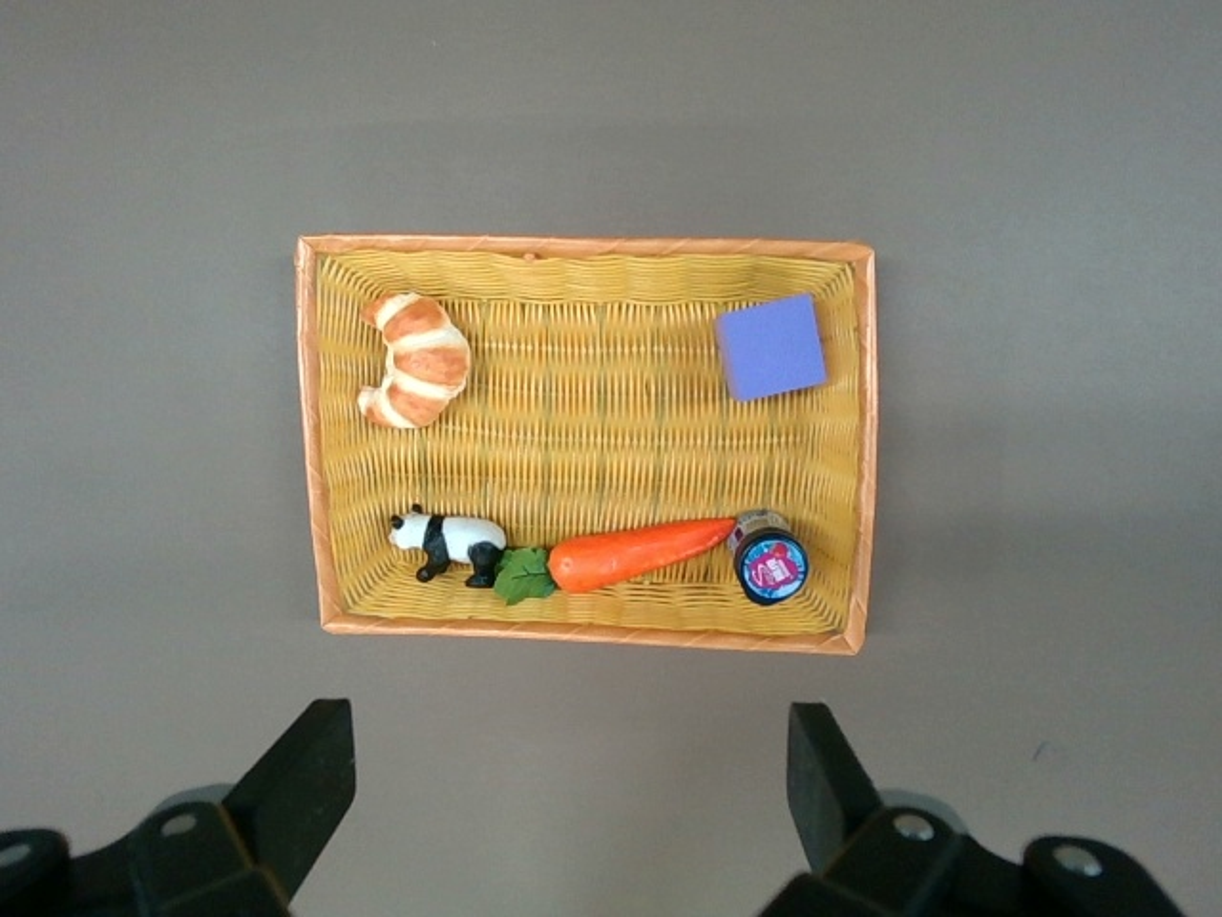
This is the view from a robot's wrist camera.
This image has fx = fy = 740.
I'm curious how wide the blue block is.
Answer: 2.5 inches
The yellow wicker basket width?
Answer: 10.9 inches
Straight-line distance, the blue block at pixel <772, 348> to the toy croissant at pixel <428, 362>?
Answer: 9.4 inches
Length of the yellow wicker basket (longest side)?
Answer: 15.6 inches
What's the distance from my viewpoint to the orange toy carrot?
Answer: 21.8 inches
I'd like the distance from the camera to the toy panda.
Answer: 21.8 inches
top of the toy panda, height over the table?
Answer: 1.5 inches
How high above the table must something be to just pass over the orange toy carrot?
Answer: 1.4 inches
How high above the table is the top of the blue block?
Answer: 2.7 inches
